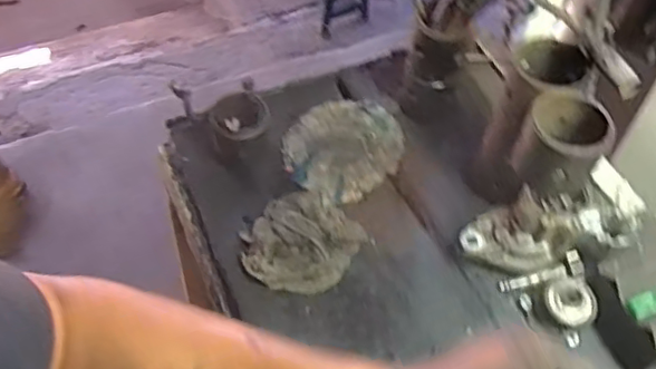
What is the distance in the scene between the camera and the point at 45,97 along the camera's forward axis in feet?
8.162

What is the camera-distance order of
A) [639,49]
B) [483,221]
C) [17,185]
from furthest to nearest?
[639,49]
[17,185]
[483,221]

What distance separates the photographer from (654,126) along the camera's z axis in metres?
1.039

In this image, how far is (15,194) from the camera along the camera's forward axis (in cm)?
191.5

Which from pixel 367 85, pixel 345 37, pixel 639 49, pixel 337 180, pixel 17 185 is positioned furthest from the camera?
pixel 345 37

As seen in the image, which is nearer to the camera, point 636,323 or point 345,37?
point 636,323

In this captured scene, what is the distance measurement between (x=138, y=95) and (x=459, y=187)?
1943 millimetres

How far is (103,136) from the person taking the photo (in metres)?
2.183

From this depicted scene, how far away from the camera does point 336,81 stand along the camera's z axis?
1.085 metres

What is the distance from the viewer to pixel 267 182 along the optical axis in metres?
0.957

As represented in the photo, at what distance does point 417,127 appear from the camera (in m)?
1.049

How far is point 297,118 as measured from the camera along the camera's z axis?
1.026 m

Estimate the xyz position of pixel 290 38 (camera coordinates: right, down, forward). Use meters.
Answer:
(-0.154, -0.605, 2.743)

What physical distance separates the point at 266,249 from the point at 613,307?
0.424m

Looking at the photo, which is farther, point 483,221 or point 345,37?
point 345,37

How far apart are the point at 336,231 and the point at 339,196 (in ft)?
0.227

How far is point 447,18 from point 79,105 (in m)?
1.979

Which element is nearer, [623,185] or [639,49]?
[623,185]

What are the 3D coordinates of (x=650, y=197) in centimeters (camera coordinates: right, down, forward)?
(52.7, 2.2, 107.0)

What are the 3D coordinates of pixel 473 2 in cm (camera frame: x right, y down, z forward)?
(18.5, -23.1, 83.7)

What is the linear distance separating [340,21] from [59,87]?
3.852ft

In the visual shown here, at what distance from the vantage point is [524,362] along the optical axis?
345 mm

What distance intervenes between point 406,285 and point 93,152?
1572 mm
